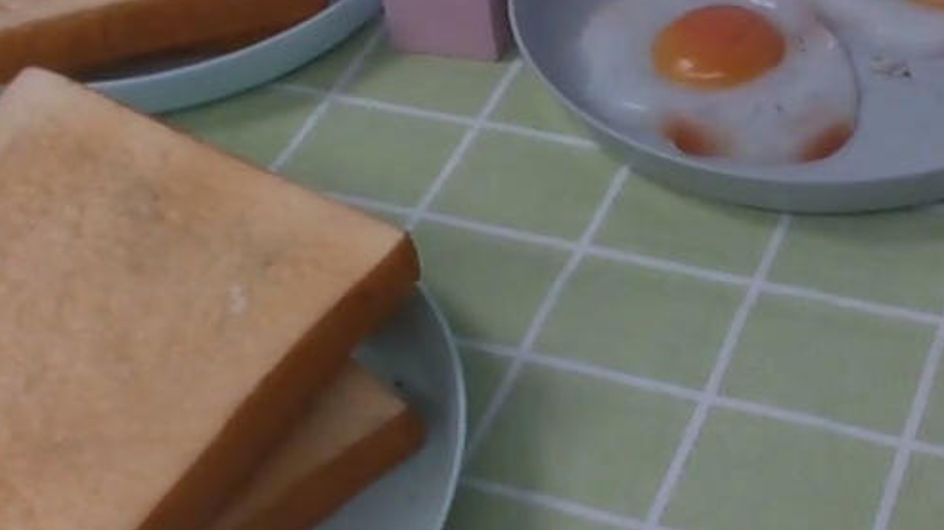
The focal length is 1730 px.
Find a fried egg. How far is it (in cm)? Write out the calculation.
Location: (720, 66)
Opposite edges: (586, 71), (853, 71)
Apparent size = 853 - 586 = 267 px
Real size ≈ 7.5 cm
Distance = focal length × real size / apparent size = 1730 × 7.5 / 267 = 48.6 cm
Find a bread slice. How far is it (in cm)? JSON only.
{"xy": [22, 381], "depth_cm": 37.2}
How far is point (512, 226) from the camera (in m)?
0.46
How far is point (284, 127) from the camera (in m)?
0.50
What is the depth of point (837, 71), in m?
0.49
